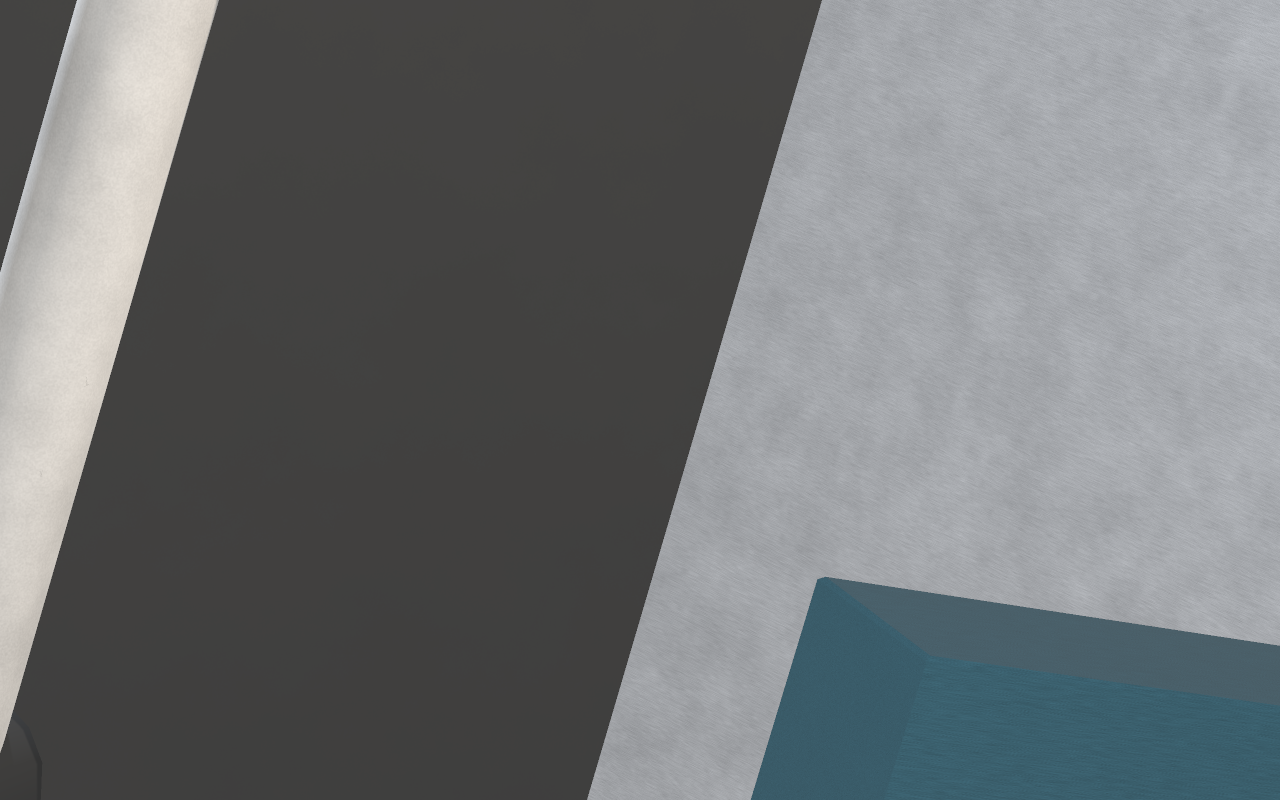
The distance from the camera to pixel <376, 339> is 1.71 m.
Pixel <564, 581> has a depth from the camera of 1.79 m.
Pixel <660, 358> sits 1.77 m from the camera.
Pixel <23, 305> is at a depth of 1.26 m.
